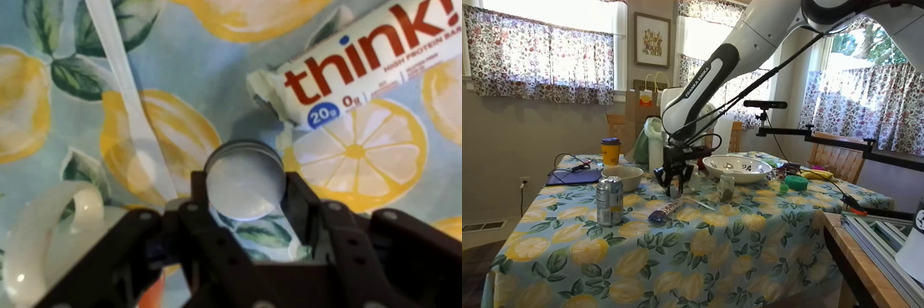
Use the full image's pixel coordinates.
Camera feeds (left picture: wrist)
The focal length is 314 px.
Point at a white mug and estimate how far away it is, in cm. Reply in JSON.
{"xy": [30, 257], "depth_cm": 12.5}
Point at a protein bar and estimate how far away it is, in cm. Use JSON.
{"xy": [368, 64], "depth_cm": 14.1}
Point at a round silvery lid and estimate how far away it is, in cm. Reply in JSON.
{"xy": [246, 184], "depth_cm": 16.4}
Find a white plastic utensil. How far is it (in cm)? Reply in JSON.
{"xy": [132, 103], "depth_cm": 17.9}
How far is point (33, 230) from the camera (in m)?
0.131
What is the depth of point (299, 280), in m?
0.089
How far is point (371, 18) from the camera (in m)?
0.138
